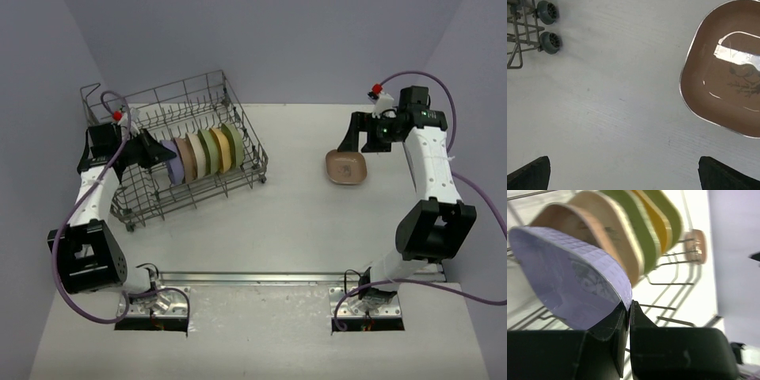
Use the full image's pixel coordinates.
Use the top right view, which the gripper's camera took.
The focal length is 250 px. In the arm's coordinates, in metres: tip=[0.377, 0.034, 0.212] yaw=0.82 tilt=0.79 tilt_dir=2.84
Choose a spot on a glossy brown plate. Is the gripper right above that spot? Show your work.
Glossy brown plate: at (753, 77)
Where the gripper would land: (688, 117)
Error right in the image ≈ 0.081 m
Error up in the image ≈ 0.054 m
Image right, in the arm's axes = (cos(yaw), sin(yaw)) = (cos(0.82), sin(0.82)) = (0.682, 0.731)
Image up, in the arm's axes = (-sin(yaw), cos(yaw)) = (-0.731, 0.682)
Move = error right · image right + error up · image up = 0.081 · (0.682, 0.731) + 0.054 · (-0.731, 0.682) = (0.016, 0.096) m
Goal = tip + move = (0.377, 0.034) + (0.016, 0.096) = (0.393, 0.130) m
Distance to move = √(0.016² + 0.096²) = 0.097 m
Lined up (within 0.02 m)? 0.097 ≥ 0.02, so no
